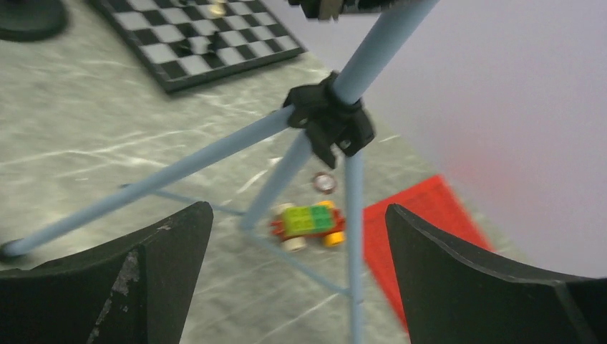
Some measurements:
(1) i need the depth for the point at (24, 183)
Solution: 32.1cm.
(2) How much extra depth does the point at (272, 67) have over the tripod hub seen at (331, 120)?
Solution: 39.6cm.
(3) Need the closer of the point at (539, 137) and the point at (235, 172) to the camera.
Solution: The point at (235, 172).
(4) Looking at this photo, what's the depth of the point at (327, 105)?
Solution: 19.3cm.
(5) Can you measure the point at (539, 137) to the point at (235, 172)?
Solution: 50.6cm.
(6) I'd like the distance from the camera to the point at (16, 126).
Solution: 34.5cm.
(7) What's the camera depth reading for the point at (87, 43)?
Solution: 44.0cm.
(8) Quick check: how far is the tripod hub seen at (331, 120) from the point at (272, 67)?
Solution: 43.8cm.
